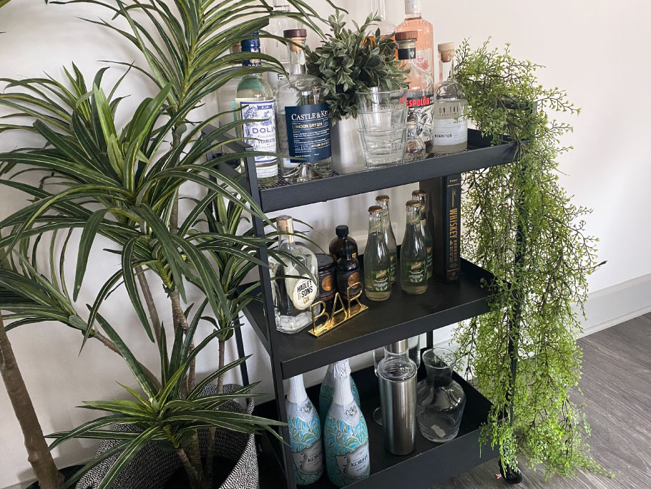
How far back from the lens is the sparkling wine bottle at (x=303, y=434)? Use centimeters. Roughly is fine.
Its depth is about 155cm.
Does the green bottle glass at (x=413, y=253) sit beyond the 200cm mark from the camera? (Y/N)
N
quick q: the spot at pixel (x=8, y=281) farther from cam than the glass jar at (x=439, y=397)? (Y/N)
N
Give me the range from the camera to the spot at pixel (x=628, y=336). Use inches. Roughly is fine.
I'd say 89in.
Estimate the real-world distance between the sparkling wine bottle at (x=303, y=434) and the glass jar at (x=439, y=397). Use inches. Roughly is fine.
The distance is about 14in.
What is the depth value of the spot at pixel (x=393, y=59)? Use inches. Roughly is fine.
Around 56in.
